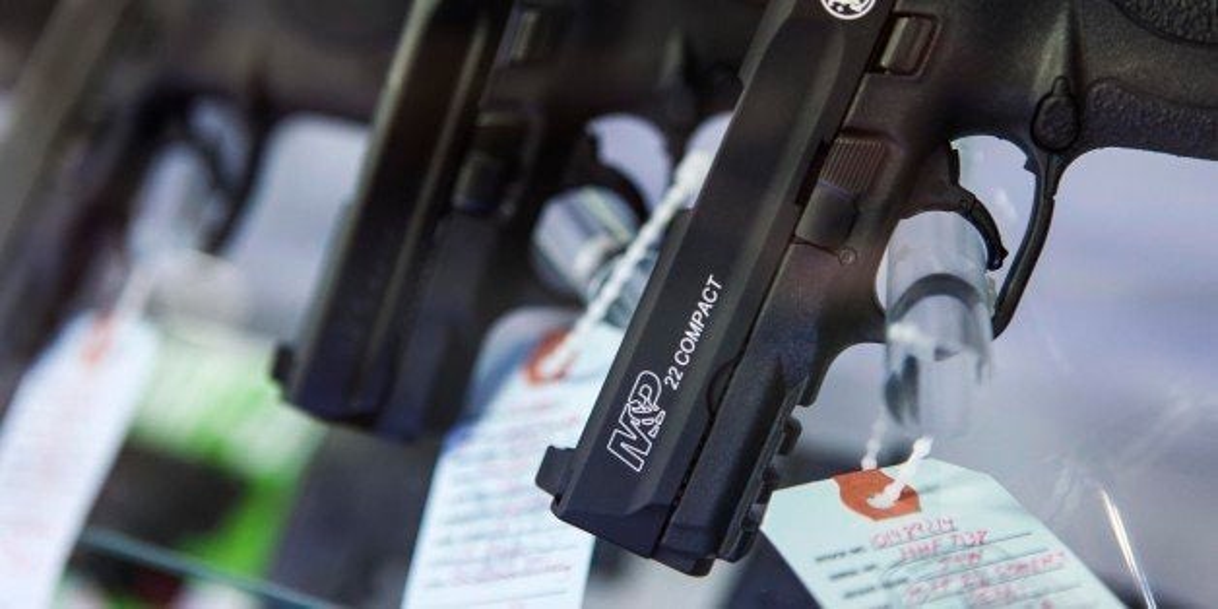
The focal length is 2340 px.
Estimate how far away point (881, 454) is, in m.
0.444
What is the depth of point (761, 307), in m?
0.430
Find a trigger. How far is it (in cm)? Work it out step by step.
Pixel: (959, 202)
Edges: (928, 161), (1005, 260)
Size in the image = √((1005 - 928)² + (260 - 161)²) = 125 px
Actual size ≈ 2.3 cm
Depth = focal length × actual size / size in the image = 2340 × 2.3 / 125 = 43.1 cm
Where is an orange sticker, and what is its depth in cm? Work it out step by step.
Pixel: (869, 489)
Edges: (834, 481), (920, 509)
Size in the image = √((920 - 834)² + (509 - 481)²) = 90 px
Actual size ≈ 1.7 cm
Depth = focal length × actual size / size in the image = 2340 × 1.7 / 90 = 44.2 cm
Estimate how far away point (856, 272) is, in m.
0.427
